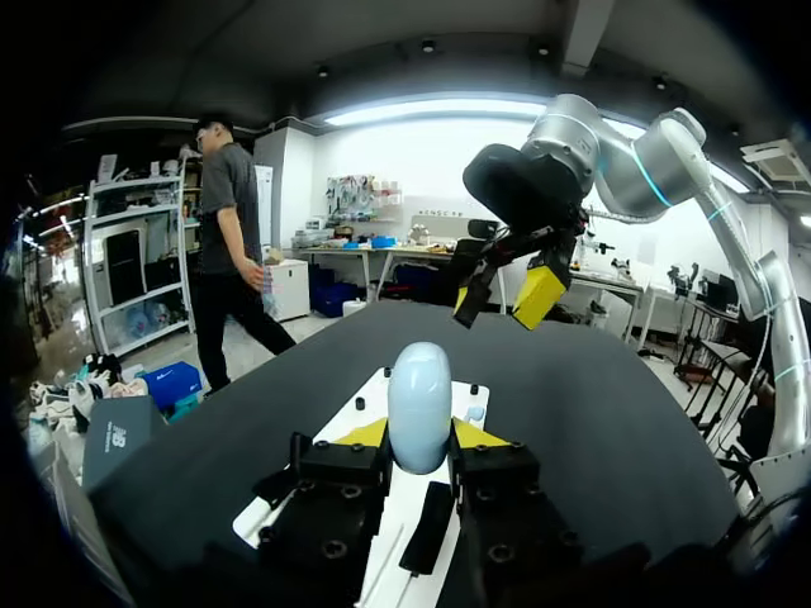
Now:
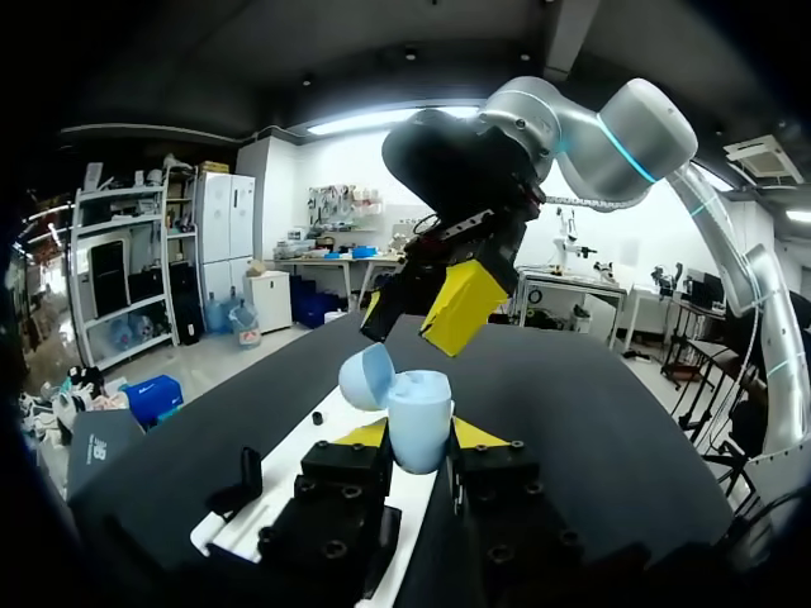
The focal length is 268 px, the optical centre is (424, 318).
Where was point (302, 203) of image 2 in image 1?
[320, 193]
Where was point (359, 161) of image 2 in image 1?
[377, 152]
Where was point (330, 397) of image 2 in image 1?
[369, 382]
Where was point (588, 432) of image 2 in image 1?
[610, 422]
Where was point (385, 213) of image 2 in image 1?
[404, 204]
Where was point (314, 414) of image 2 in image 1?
[357, 399]
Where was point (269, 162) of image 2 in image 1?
[286, 152]
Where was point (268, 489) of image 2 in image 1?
hidden
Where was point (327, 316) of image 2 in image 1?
[346, 304]
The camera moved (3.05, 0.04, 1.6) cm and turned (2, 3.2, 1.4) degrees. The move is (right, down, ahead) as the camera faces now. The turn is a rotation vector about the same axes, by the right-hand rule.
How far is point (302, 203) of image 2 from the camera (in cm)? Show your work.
Same point in image 1: (320, 193)
Lens distortion: too large to triangulate
Depth by eye ≈ 333.8 cm
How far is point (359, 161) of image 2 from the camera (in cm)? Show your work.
Same point in image 1: (377, 152)
Lens distortion: too large to triangulate
Depth by eye ≈ 302.1 cm
